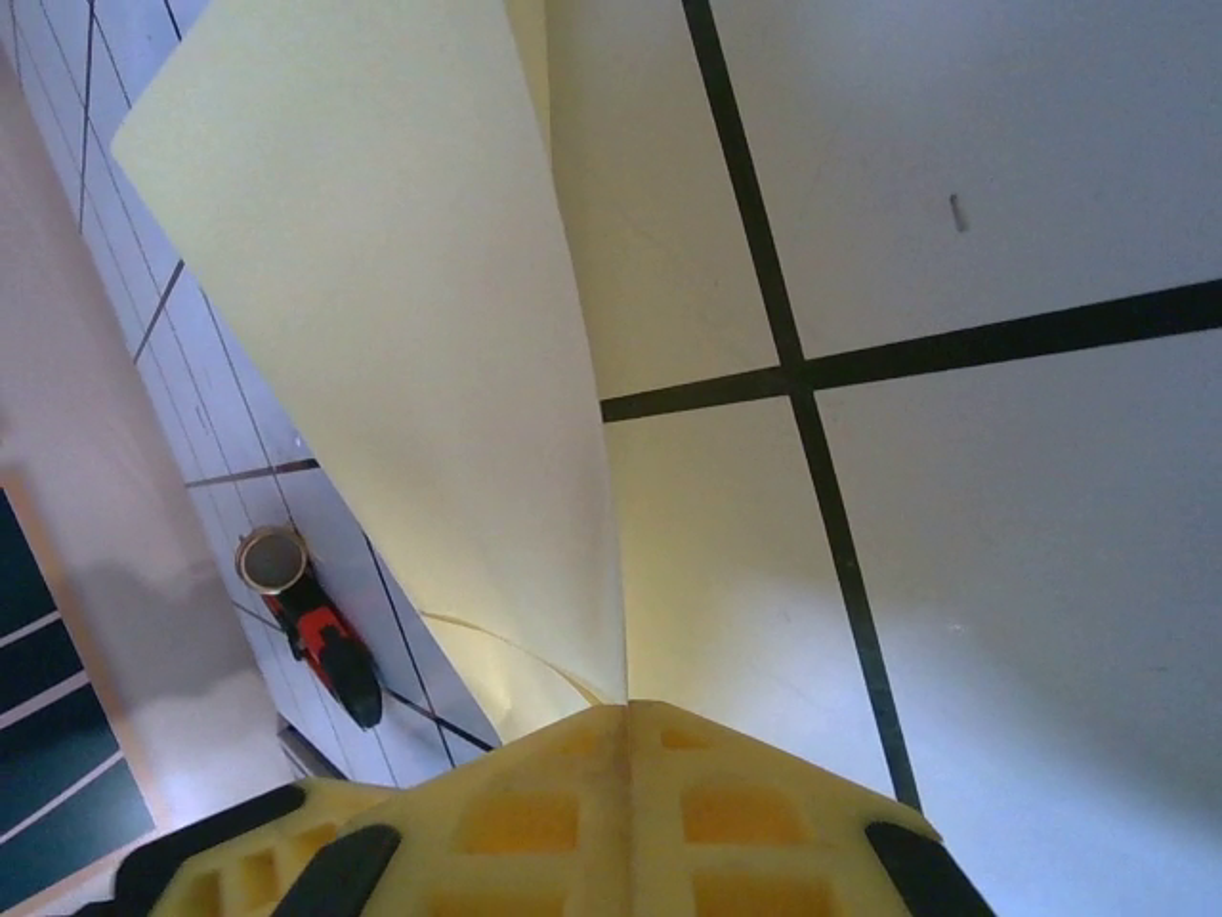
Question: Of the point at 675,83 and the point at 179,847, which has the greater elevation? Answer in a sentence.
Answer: The point at 179,847 is higher.

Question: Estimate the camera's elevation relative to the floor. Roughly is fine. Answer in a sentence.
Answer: It's 3 inches up.

